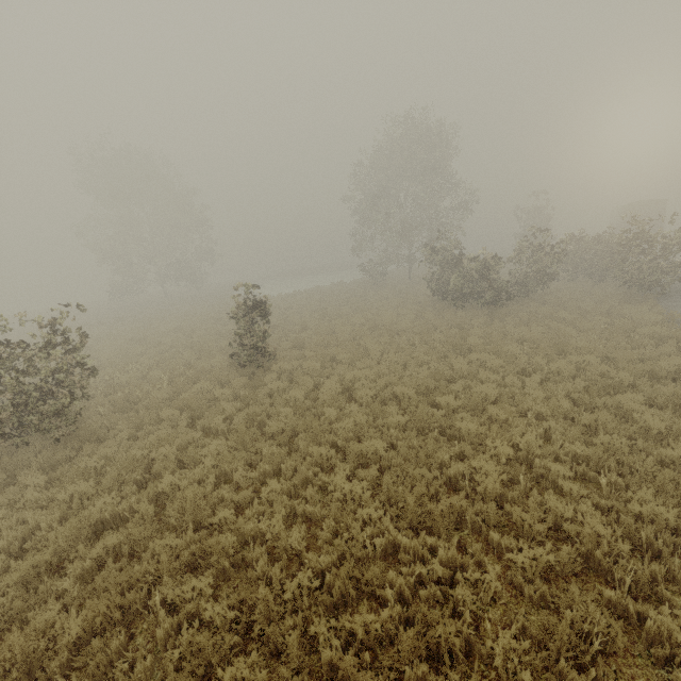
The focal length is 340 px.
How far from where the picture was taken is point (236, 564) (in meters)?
5.42

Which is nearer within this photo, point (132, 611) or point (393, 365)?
point (132, 611)

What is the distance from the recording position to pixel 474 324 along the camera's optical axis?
1678 cm

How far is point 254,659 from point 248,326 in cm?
1112

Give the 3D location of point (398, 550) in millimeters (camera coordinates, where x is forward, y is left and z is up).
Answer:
(5445, -927, -3361)

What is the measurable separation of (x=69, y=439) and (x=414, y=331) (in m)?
13.3

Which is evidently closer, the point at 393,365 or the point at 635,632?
the point at 635,632

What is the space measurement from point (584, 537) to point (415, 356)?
801cm

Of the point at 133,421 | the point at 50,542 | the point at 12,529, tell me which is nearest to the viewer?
the point at 50,542

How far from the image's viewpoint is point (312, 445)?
7754mm

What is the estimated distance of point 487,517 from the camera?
18.5ft

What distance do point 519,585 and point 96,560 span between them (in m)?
6.57

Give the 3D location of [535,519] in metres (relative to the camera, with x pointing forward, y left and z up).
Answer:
(5.03, -2.89, -2.65)

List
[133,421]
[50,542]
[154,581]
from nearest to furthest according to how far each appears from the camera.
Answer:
1. [154,581]
2. [50,542]
3. [133,421]

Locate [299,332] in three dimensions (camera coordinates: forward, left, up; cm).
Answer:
(1855, 223, 43)

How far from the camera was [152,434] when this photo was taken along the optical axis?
29.5 feet

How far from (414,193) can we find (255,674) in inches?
1195

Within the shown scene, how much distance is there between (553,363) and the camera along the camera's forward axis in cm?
1056

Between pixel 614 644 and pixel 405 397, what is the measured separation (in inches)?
251

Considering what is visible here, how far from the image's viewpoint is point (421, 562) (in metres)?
5.12

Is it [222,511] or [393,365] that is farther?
[393,365]
